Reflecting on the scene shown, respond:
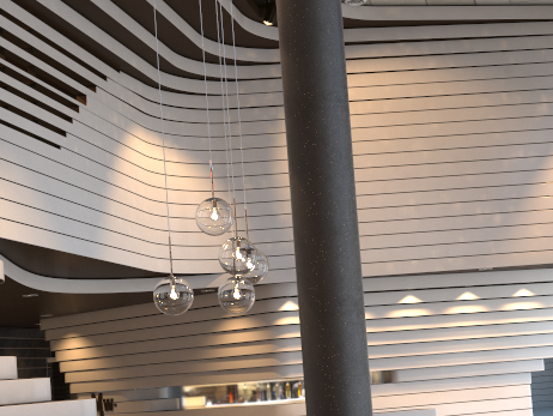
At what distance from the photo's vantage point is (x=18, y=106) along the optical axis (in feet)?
33.0

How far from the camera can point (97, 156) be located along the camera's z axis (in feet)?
38.6

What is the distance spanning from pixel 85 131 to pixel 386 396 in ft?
20.0

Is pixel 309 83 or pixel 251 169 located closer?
pixel 309 83

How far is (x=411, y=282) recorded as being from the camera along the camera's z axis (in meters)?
14.3

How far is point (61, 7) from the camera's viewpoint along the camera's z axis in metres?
11.0

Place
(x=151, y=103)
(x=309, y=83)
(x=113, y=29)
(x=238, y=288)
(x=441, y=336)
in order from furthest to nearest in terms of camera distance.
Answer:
(x=441, y=336) > (x=151, y=103) > (x=113, y=29) > (x=309, y=83) > (x=238, y=288)

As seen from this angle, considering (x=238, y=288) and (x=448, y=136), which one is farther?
(x=448, y=136)

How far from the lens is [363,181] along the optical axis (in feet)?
46.1

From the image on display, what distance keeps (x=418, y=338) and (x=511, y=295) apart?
147 cm

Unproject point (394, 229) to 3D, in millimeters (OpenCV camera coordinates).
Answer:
(1559, 286, 13902)

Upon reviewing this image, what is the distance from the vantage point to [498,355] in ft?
49.3

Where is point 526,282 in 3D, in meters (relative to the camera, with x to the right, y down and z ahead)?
(3.53, 1.04, 14.73)

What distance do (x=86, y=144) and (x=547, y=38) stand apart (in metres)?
6.47

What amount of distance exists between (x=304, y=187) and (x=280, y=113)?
8296 mm

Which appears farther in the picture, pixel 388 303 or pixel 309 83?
pixel 388 303

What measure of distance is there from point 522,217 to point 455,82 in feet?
6.60

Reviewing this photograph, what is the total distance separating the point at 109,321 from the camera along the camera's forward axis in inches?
647

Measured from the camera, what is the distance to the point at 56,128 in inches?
431

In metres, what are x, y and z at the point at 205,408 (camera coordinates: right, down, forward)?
(-1.07, 3.01, 15.76)

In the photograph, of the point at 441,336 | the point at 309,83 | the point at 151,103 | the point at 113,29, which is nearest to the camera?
the point at 309,83

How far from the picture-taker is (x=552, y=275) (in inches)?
578

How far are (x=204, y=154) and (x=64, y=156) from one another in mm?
3330
